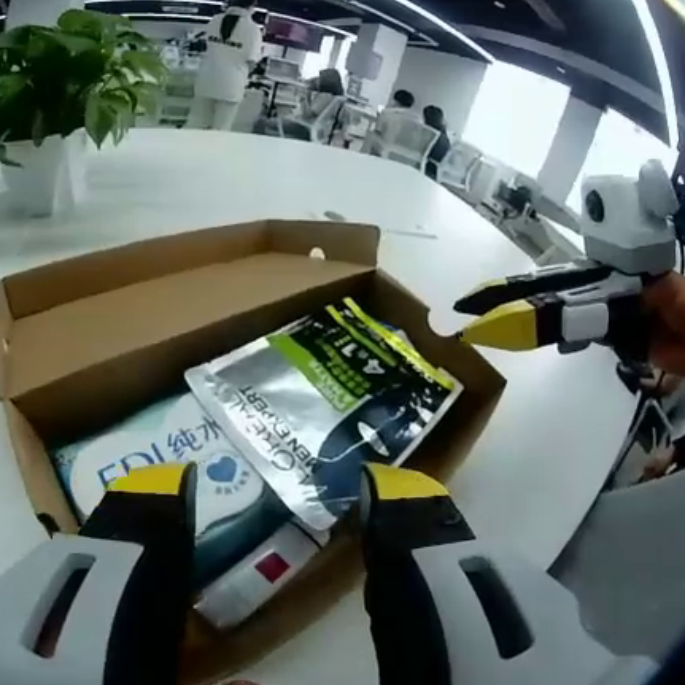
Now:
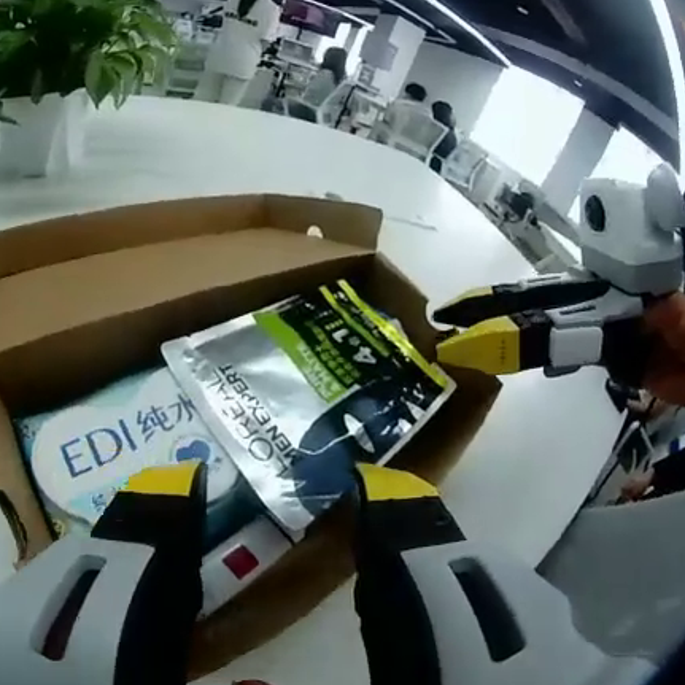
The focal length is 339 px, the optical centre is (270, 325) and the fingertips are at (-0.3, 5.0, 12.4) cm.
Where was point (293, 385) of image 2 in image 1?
[309, 399]
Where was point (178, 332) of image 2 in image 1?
[199, 359]
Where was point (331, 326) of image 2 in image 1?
[340, 342]
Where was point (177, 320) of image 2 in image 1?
[197, 347]
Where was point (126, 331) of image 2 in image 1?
[150, 361]
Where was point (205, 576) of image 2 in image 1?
[238, 582]
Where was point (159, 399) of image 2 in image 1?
[187, 422]
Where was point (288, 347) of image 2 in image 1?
[301, 365]
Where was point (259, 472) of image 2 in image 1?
[283, 481]
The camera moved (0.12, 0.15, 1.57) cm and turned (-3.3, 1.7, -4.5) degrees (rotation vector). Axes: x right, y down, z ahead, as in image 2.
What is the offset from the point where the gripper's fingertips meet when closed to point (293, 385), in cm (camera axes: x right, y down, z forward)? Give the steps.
Same point in image 1: (309, 399)
Lens distortion: small
Without the rotation = (309, 399) rotated by (3.3, -1.7, 4.5) degrees = (293, 381)
Shift in y = 381 - 385 = -4 px, too small to triangulate
Depth by eye ≈ 18.3 cm
Right of the camera = (x - centre x) · depth / focal length = (293 - 270) · 18.3 / 339 = 1.2 cm
Down from the camera = (y - centre y) · depth / focal length = (385 - 325) · 18.3 / 339 = 3.2 cm
From the fingertips = (right, down, depth) - fingertips = (1.2, 3.2, 18.3) - (-0.3, 5.0, 12.4) = (1.5, -1.8, 5.9) cm
Would closing now pinch that exact spot? no
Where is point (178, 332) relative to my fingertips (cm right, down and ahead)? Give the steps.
Same point in image 1: (199, 359)
Lens distortion: small
Without the rotation = (199, 359) rotated by (3.3, -1.7, 4.5) degrees = (187, 333)
Shift in x = 187 - 178 = 9 px, too small to triangulate
Depth by eye ≈ 18.7 cm
Right of the camera ≈ -5.2 cm
Down from the camera ≈ 0.5 cm
From the fingertips = (right, down, depth) - fingertips = (-5.2, 0.5, 18.7) - (-0.3, 5.0, 12.4) = (-4.9, -4.5, 6.3) cm
Would closing now pinch that exact spot? no
